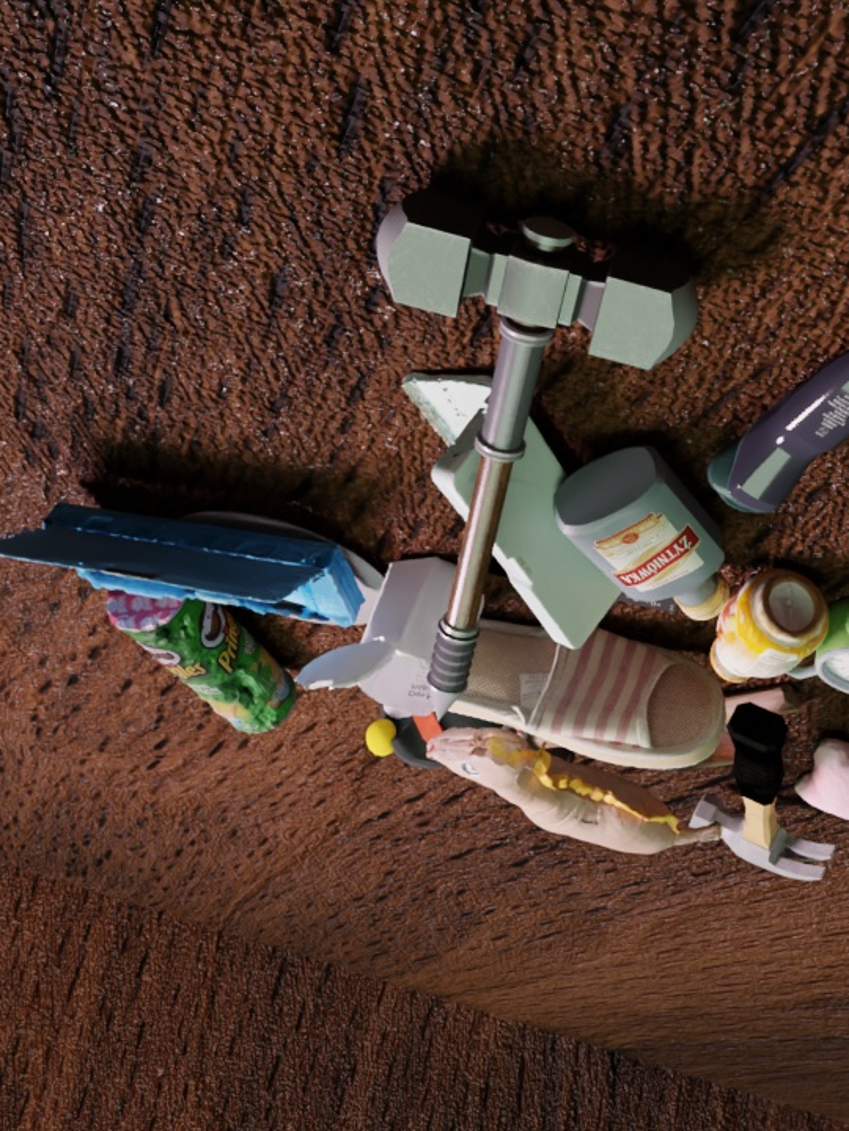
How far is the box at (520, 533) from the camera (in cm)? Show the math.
Opposite edges: (407, 375), (597, 627)
True size across the view ≈ 19.5 cm
Size in the image = √((597 - 407)² + (627 - 375)²) = 316 px
Focal length ≈ 1440 px
Depth = focal length × true size / size in the image = 1440 × 19.5 / 316 = 88.9 cm
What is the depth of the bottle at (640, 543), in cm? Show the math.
Opposite edges: (585, 465), (719, 613)
True size across the view ≈ 12.4 cm
Size in the image = √((719 - 585)² + (613 - 465)²) = 200 px
Depth = focal length × true size / size in the image = 1440 × 12.4 / 200 = 89.3 cm
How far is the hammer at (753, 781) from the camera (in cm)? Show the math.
Opposite edges: (784, 718), (732, 851)
True size across the view ≈ 11.9 cm
Size in the image = √((784 - 732)² + (851 - 718)²) = 143 px
Depth = focal length × true size / size in the image = 1440 × 11.9 / 143 = 119.8 cm
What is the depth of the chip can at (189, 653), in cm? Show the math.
Opposite edges: (107, 591), (269, 730)
True size across the view ≈ 18.5 cm
Size in the image = √((269 - 107)² + (730 - 591)²) = 213 px
Depth = focal length × true size / size in the image = 1440 × 18.5 / 213 = 125.1 cm
